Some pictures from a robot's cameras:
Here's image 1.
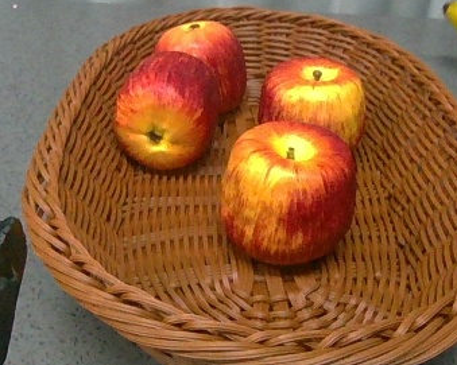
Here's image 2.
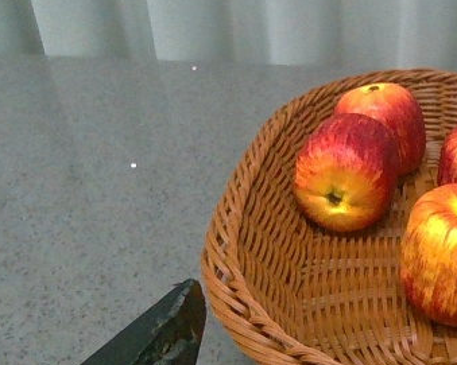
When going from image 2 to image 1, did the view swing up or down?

Down.

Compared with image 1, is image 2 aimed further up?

Yes.

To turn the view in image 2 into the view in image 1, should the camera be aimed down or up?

Down.

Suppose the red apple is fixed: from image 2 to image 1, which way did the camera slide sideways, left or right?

Right.

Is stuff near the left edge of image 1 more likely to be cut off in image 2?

No.

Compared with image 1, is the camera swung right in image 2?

No.

